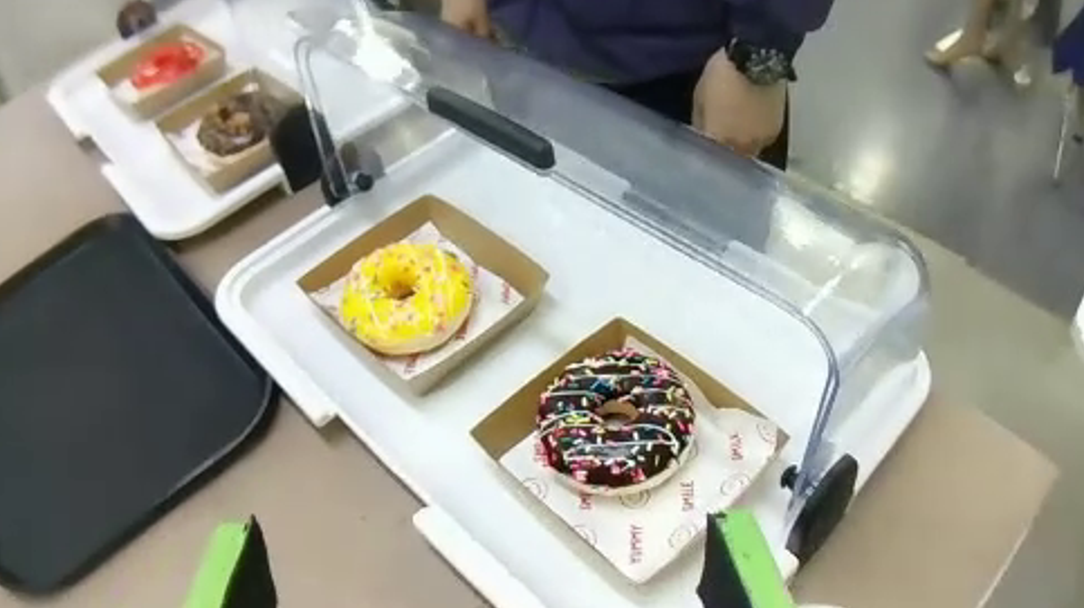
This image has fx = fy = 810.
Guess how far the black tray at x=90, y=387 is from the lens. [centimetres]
roughly 57.3 cm
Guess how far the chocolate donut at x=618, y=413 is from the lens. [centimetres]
roughly 48.1 cm
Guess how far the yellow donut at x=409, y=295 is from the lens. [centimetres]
roughly 58.5 cm
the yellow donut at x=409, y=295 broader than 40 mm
yes
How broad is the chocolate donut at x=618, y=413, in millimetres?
roughly 91 mm
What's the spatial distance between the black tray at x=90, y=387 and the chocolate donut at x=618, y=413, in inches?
roughly 16.2 in
